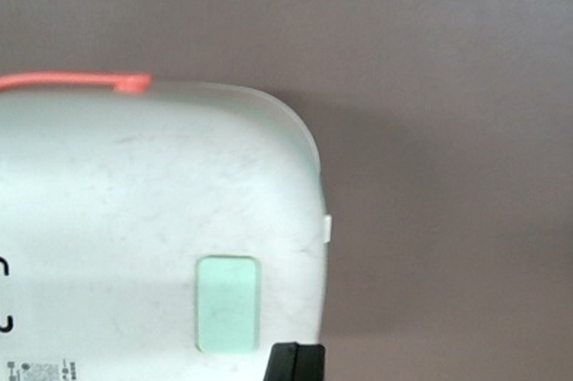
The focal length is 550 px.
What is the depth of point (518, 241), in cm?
41.6
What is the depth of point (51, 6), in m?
0.370
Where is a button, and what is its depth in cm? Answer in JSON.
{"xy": [227, 303], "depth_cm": 21.7}
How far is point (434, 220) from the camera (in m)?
0.411
